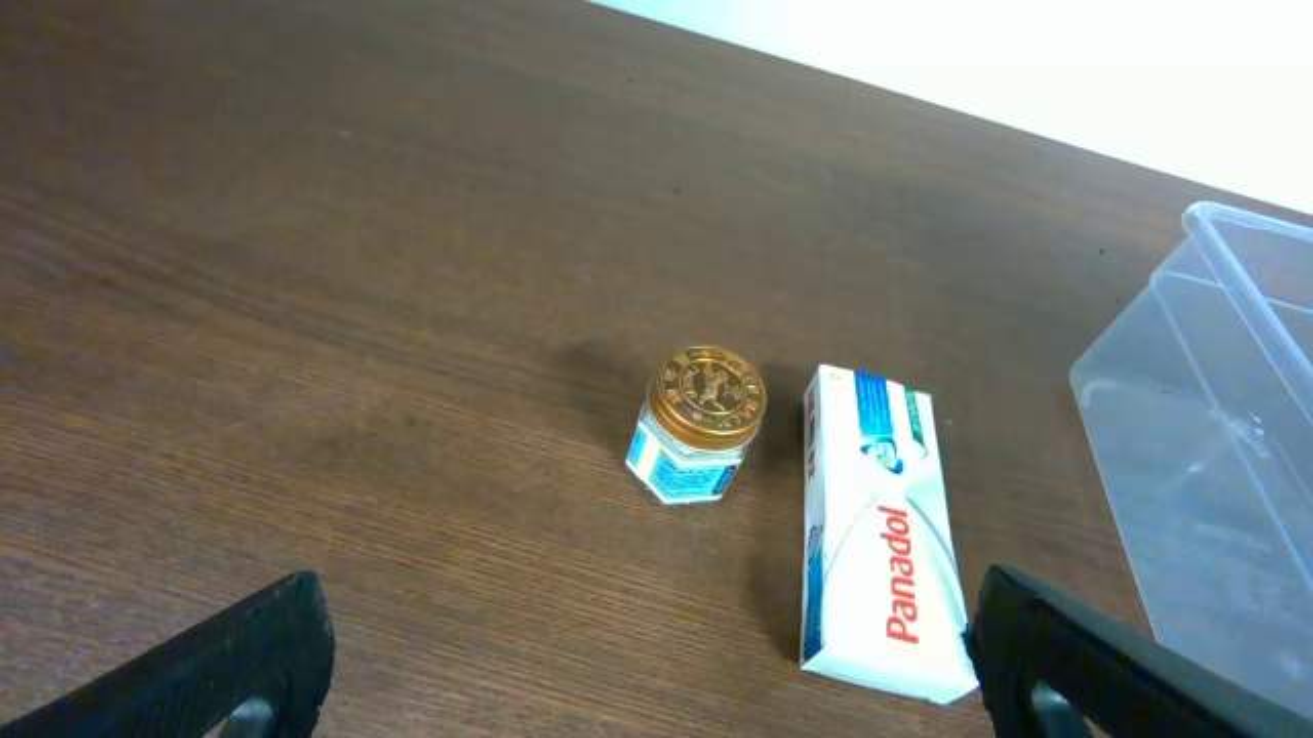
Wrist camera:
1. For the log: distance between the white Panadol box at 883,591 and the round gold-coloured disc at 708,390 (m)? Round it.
approx. 0.09 m
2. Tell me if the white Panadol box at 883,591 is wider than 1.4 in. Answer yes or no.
yes
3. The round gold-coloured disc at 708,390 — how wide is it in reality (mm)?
approx. 37 mm
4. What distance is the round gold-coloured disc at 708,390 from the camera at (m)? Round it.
approx. 0.22 m
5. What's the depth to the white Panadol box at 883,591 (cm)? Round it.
approx. 22 cm
